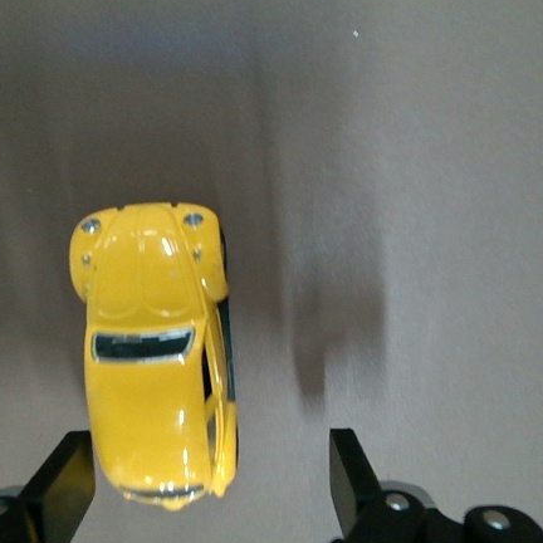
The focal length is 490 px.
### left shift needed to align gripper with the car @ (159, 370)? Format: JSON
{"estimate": true}

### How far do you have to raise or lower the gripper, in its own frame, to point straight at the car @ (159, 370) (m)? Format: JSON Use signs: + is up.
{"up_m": 0.037}

